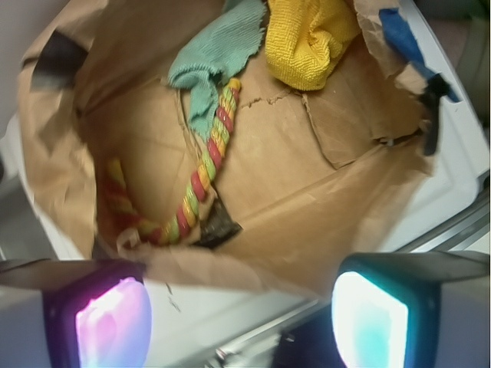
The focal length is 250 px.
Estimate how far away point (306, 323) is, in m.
0.234
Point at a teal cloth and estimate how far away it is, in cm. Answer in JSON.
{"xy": [217, 54], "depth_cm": 22.6}
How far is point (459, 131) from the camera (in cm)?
23.8
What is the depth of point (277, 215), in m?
0.231
